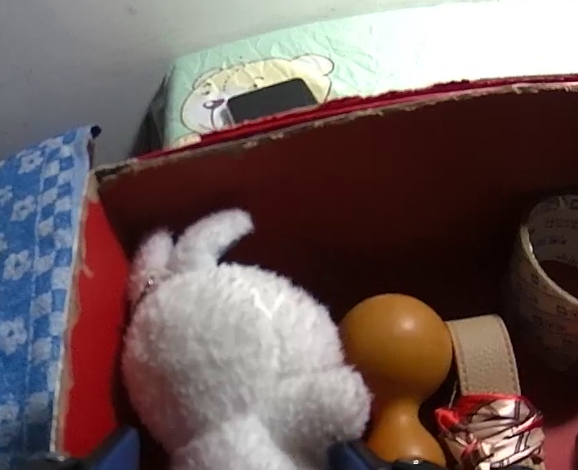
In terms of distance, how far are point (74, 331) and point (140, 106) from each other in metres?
0.507

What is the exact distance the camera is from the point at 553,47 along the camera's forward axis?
1.519 feet

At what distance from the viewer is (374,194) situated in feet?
0.752

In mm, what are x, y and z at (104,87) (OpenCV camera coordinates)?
(-226, -194, 568)

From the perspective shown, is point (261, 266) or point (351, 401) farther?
point (261, 266)

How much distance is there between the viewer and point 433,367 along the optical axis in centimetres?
21.0

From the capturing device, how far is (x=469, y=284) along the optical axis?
10.86 inches

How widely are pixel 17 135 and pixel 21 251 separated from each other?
269 millimetres

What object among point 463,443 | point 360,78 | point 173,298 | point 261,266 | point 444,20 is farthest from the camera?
point 444,20

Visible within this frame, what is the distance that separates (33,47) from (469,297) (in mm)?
540

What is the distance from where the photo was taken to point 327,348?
0.160 metres

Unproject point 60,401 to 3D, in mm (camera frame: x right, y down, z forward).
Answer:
(-70, 50, 131)

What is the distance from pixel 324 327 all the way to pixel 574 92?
0.163m

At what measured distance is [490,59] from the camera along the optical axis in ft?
1.489

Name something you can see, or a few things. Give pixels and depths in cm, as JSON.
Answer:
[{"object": "red box", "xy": [414, 144], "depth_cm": 21.1}]

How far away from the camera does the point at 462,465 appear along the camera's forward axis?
18.8 cm

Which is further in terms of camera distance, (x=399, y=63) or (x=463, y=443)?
(x=399, y=63)

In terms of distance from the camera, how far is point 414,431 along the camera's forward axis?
0.654 ft
